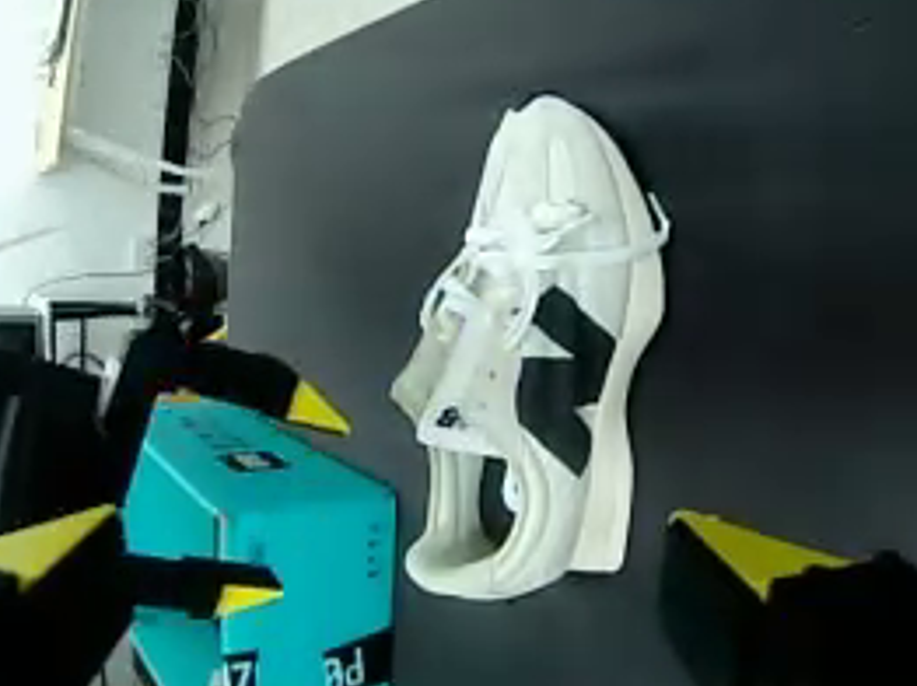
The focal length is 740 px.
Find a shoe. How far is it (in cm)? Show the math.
Location: (544, 316)
Edge pixels: (426, 335), (633, 367)
Span in pixels = √((633 − 426)² + (367 − 335)²) = 209 px
Physical span ≈ 11.6 cm
Depth = focal length × physical span / span in pixels = 740 × 11.6 / 209 = 41.1 cm
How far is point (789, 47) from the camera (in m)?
0.322
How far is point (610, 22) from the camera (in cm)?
42.4
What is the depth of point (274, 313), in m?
0.806
